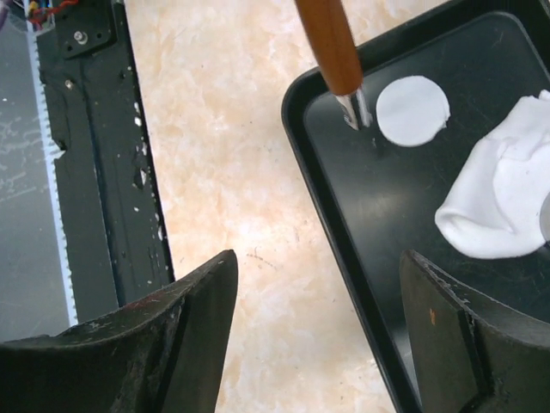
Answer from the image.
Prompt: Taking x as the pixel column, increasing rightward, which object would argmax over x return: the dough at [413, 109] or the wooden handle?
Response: The dough.

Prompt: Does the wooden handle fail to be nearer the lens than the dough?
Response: No.

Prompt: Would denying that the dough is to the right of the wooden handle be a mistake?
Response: Yes.

